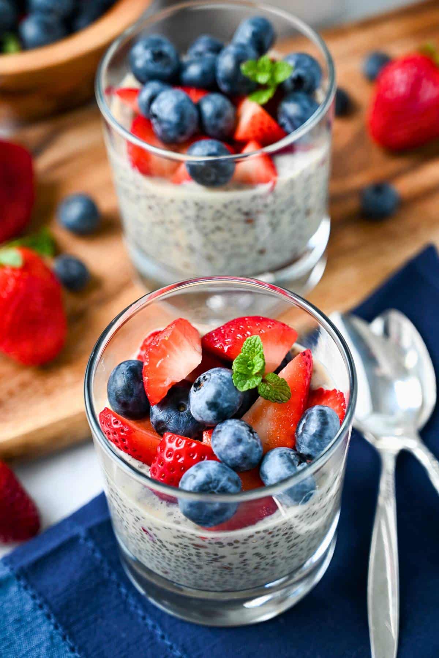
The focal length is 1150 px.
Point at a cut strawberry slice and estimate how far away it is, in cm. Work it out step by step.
Position in the image: (283, 412)
Edge pixels: (263, 448), (309, 351)
Size in pixels = sqrt((309 - 263)^2 + (448 - 351)^2) = 107 px
Real size: about 3.2 cm
Depth = focal length * real size / size in pixels = 1150 * 3.2 / 107 = 34.4 cm
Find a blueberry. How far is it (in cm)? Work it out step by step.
Position in the image: (209, 485)
Edge pixels: (203, 526), (215, 461)
Size in pixels = sqrt((215 - 203)^2 + (526 - 461)^2) = 66 px
Real size: about 1.8 cm
Depth = focal length * real size / size in pixels = 1150 * 1.8 / 66 = 31.4 cm
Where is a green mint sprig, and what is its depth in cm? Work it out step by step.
Position in the image: (256, 373)
Edge pixels: (241, 348), (280, 402)
Size in pixels = sqrt((280 - 241)^2 + (402 - 348)^2) = 67 px
Real size: about 2.0 cm
Depth = focal length * real size / size in pixels = 1150 * 2.0 / 67 = 34.3 cm
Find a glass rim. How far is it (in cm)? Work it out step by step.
Position in the image: (205, 495)
Edge pixels: (84, 389), (355, 393)
Size in pixels = sqrt((355 - 84)^2 + (393 - 389)^2) = 271 px
Real size: about 7.8 cm
Depth = focal length * real size / size in pixels = 1150 * 7.8 / 271 = 33.1 cm
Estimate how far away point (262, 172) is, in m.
0.405
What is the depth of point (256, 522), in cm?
31.7
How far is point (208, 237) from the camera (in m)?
0.428
